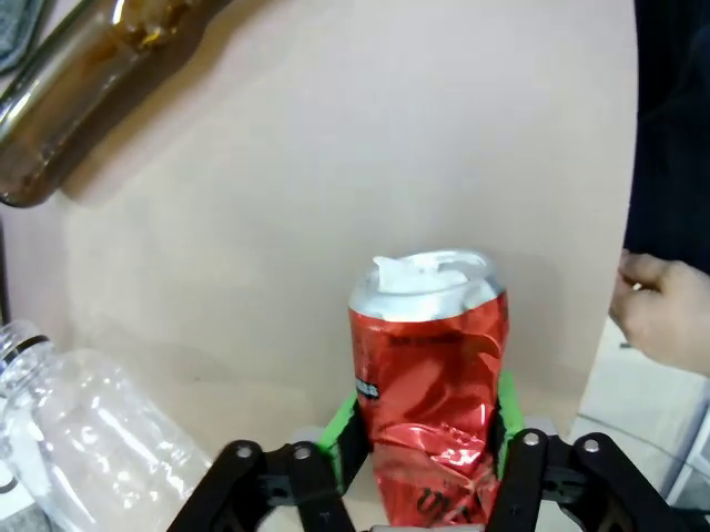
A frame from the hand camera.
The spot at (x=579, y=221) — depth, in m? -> around 0.146 meters
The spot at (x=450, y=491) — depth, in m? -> around 0.108 meters
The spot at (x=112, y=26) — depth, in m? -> around 0.108 meters
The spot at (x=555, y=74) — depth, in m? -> around 0.136 meters
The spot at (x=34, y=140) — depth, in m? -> around 0.125 meters
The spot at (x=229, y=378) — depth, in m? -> around 0.176 meters
